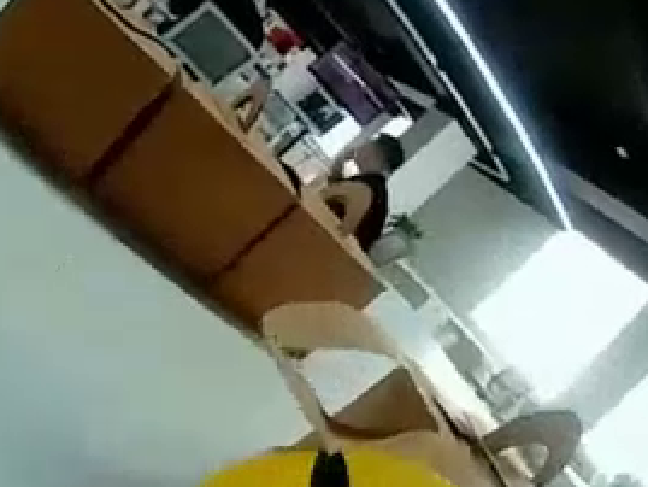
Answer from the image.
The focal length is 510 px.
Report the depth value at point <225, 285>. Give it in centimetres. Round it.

Around 32 centimetres

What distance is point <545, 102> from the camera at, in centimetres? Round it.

Around 417 centimetres

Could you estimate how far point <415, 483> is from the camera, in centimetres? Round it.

Around 10 centimetres

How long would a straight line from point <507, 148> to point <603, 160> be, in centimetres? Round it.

Around 149 centimetres

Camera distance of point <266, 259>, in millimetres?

Around 318 millimetres

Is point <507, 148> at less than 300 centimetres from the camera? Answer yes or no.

No

